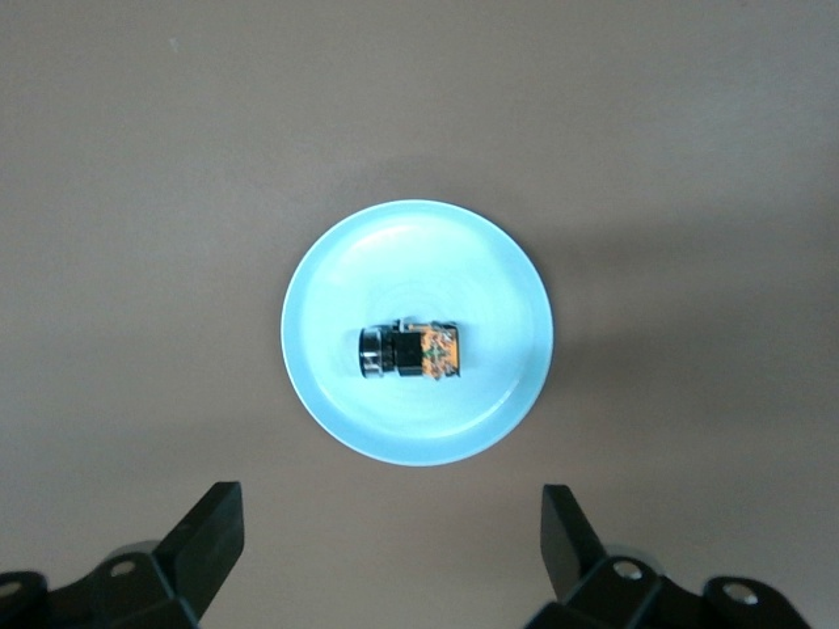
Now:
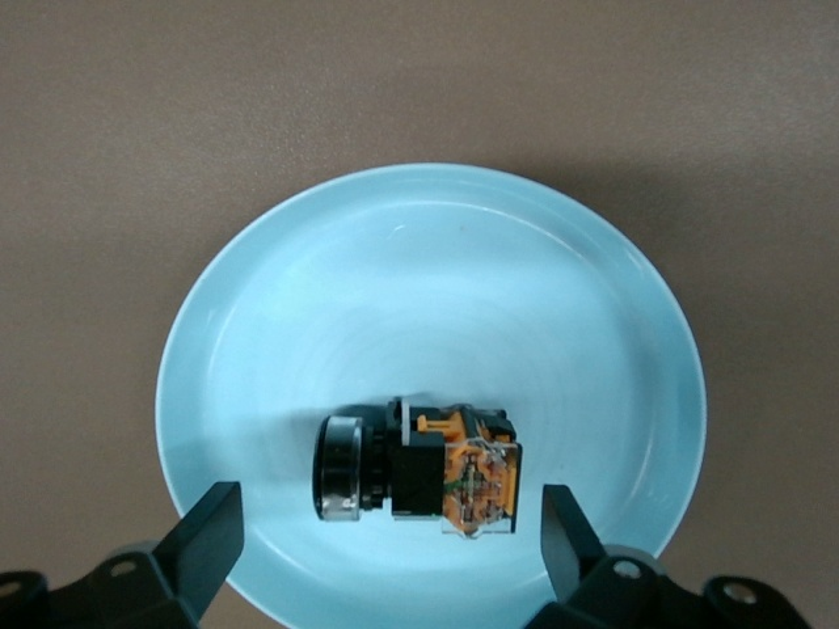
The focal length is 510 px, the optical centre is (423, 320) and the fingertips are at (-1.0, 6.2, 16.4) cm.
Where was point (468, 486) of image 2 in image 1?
[434, 353]
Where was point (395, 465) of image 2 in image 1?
[397, 343]
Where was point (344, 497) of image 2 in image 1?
[374, 364]
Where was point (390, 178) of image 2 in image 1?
[388, 208]
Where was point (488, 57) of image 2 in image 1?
[429, 149]
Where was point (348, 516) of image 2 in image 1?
[377, 375]
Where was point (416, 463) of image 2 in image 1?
[407, 340]
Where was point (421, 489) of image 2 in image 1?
[410, 354]
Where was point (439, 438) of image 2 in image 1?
[418, 330]
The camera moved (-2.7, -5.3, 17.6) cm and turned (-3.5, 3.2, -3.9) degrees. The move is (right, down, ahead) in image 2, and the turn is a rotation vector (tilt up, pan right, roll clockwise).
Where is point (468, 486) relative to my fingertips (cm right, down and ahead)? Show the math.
In image 1: (434, 353)
Lens distortion: small
Without the rotation = (434, 353) rotated by (3.5, -3.2, 3.9) degrees = (404, 322)
Shift in y = 322 − 486 = -164 px
Pixels from centre = 322 − 320 = 2 px
Depth = (focal length × move down − pixels from centre × move ahead) ÷ shift = (510 × (-5.3) − 2 × 17.6) ÷ (-164) = (-2703 − 35.2) ÷ (-164) = -2738.2 ÷ (-164) = 16.7 cm
Right of the camera = (x − centre x) × depth ÷ focal length = (468 − 423) × 16.7 ÷ 510 = 1.5 cm
Down from the camera = (y − centre y) × depth ÷ focal length = (486 − 320) × 16.7 ÷ 510 = 5.4 cm
From the fingertips = (right, down, depth) − fingertips = (1.5, 5.4, 16.7) − (-1.0, 6.2, 16.4) = (2.5, -0.8, 0.3) cm
Between the fingers? maybe
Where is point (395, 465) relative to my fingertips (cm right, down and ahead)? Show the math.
In image 1: (397, 343)
Lens distortion: small
Without the rotation = (397, 343) rotated by (3.5, -3.2, 3.9) degrees = (368, 309)
Shift in y = 309 − 465 = -156 px
Pixels from centre = 309 − 320 = -11 px
Depth = (focal length × move down − pixels from centre × move ahead) ÷ shift = (510 × (-5.3) − (-11) × 17.6) ÷ (-156) = (-2703 − (-193.6)) ÷ (-156) = -2509.4 ÷ (-156) = 16.1 cm
Right of the camera = (x − centre x) × depth ÷ focal length = (395 − 423) × 16.1 ÷ 510 = -0.9 cm
Down from the camera = (y − centre y) × depth ÷ focal length = (465 − 320) × 16.1 ÷ 510 = 4.6 cm
From the fingertips = (right, down, depth) − fingertips = (-0.9, 4.6, 16.1) − (-1.0, 6.2, 16.4) = (0.1, -1.6, -0.3) cm
Between the fingers? maybe
